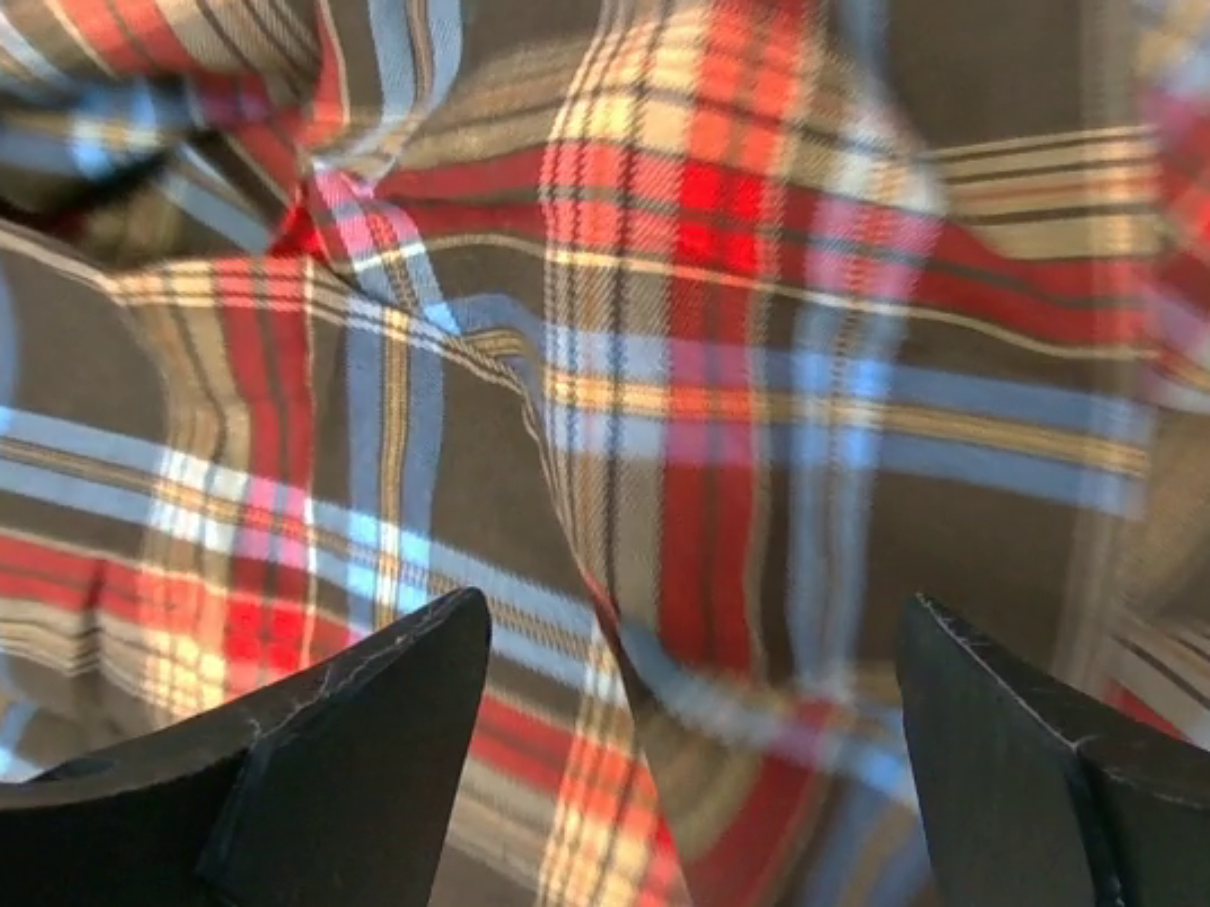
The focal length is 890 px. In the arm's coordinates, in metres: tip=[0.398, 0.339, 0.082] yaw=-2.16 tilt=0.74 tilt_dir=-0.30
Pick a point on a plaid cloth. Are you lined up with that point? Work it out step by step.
Plaid cloth: pixel (705, 312)
Where the gripper would land if lowered vertically: (726, 575)
Error right in the picture: about -0.004 m
Error up in the picture: about 0.050 m
Picture right, in the arm's axes = (cos(yaw), sin(yaw)) = (cos(-2.16), sin(-2.16)) = (-0.556, -0.831)
Picture up, in the arm's axes = (-sin(yaw), cos(yaw)) = (0.831, -0.556)
Move = error right * picture right + error up * picture up = -0.004 * (-0.556, -0.831) + 0.050 * (0.831, -0.556) = (0.044, -0.024) m
Target = tip + move = (0.398, 0.339) + (0.044, -0.024) = (0.442, 0.315) m
Distance to move = sqrt(0.044^2 + (-0.024)^2) = 0.050 m
Lined up (within 0.02 m)? 0.050 >= 0.02, so no
